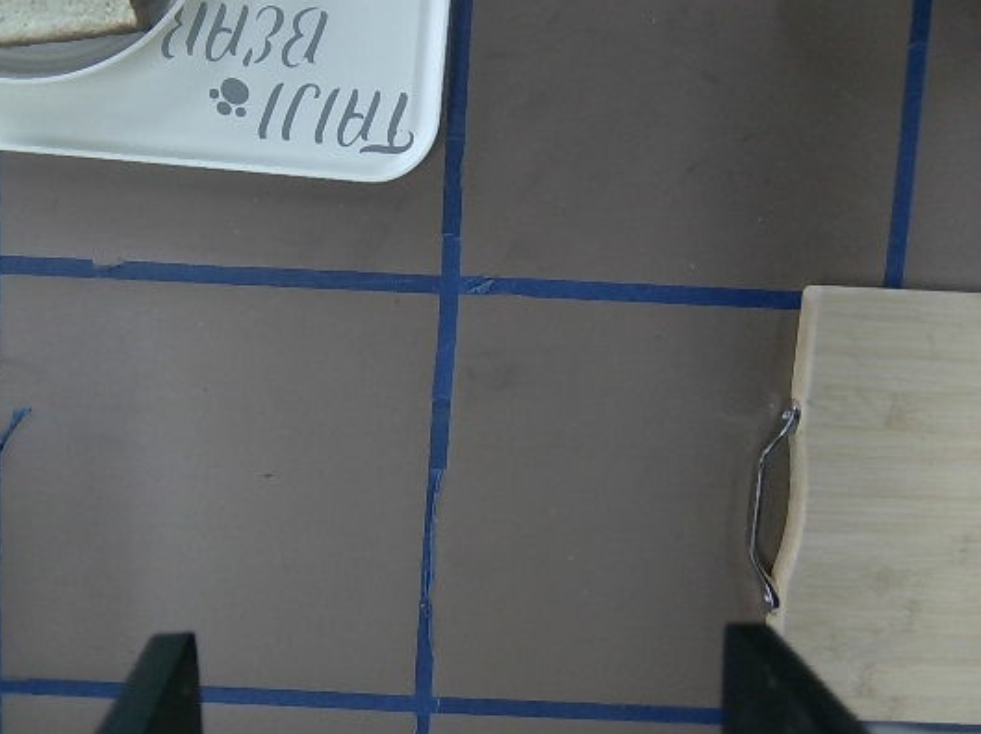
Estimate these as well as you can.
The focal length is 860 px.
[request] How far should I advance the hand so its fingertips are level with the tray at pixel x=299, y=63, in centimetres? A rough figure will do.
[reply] about 30 centimetres
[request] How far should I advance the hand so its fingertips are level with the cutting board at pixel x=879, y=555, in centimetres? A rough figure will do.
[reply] about 29 centimetres
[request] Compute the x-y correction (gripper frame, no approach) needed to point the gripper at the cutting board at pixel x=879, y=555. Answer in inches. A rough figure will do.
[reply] right 10 inches; down 4 inches
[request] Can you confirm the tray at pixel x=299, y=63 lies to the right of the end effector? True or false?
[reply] false
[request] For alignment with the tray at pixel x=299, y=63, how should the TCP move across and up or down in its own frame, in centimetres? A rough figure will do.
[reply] left 6 centimetres; up 17 centimetres
